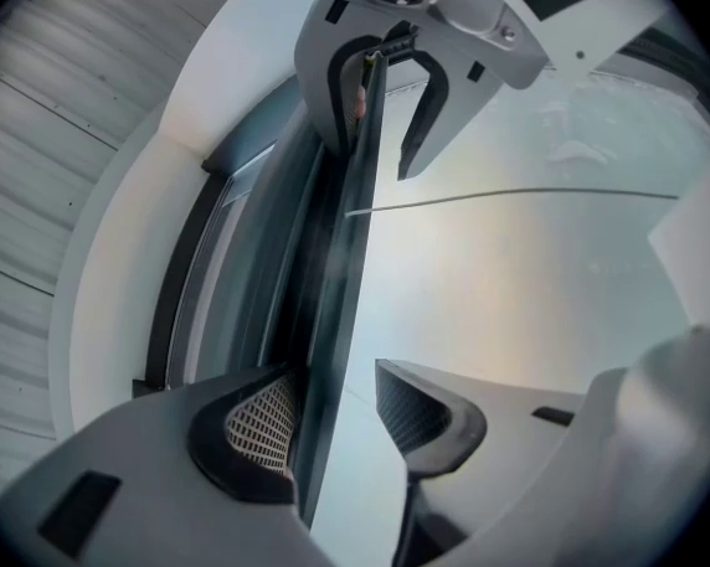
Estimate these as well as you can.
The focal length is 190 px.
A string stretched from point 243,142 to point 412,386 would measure 72 centimetres.
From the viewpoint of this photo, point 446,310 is 14 centimetres away.
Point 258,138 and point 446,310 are 65 centimetres apart.
